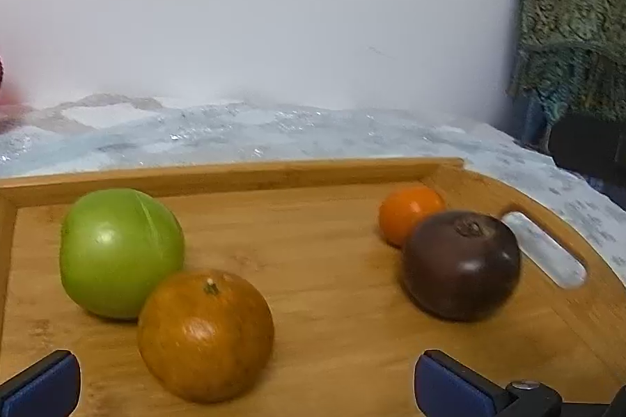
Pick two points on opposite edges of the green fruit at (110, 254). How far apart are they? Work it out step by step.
True span ≈ 5.8 cm
Endpoints: (71, 297), (159, 201)
Span in pixels = √((159 − 71)² + (297 − 201)²) = 130 px
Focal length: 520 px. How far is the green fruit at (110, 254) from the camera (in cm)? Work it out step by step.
Depth = focal length × true span / span in pixels = 520 × 5.8 / 130 = 23.2 cm
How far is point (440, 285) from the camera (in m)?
0.248
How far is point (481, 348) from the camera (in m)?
0.245
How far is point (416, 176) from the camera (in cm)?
40.0
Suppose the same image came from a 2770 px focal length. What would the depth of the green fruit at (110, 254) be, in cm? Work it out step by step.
Depth = focal length × true span / span in pixels = 2770 × 5.8 / 130 = 123.6 cm
